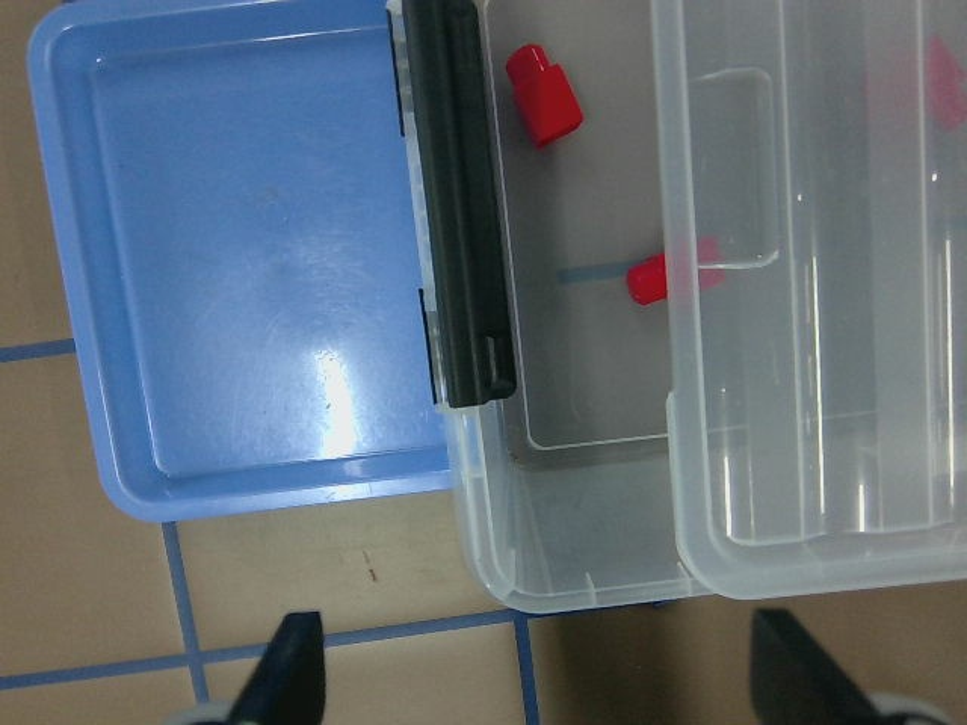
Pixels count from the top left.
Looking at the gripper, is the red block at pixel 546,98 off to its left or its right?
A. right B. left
A
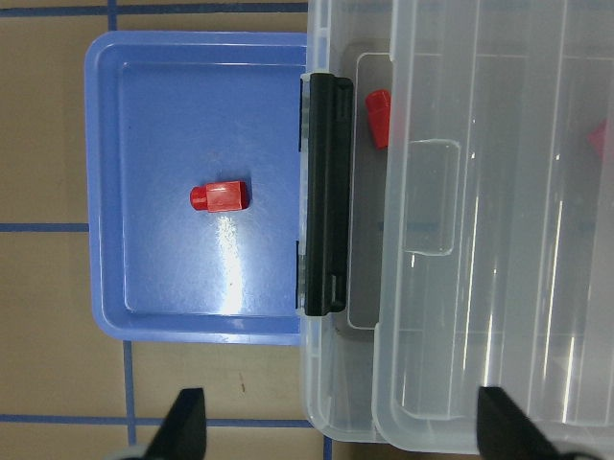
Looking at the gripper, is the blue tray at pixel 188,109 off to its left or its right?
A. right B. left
B
